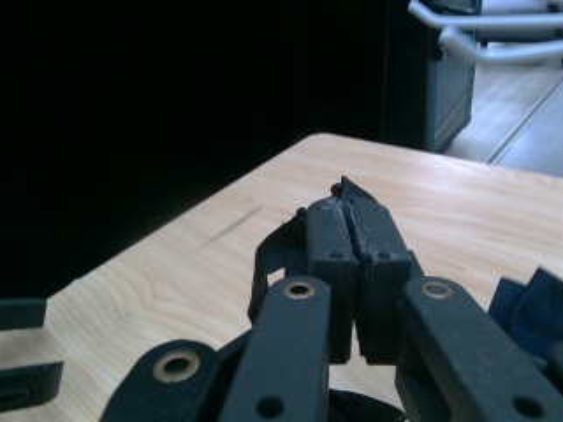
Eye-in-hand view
<question>Depth-wise, which is further back, point (433, 238) or point (349, 264)?</question>
<answer>Point (433, 238).</answer>
<question>how far point (13, 152) from point (451, 62)</question>
<answer>1479 millimeters.</answer>
<question>Point (451, 62) or point (196, 317): which one is nearer the camera?</question>
<answer>Point (196, 317).</answer>
<question>Tell me if point (13, 152) is farther away than point (124, 334). Reply YES or NO.</question>
<answer>YES.</answer>
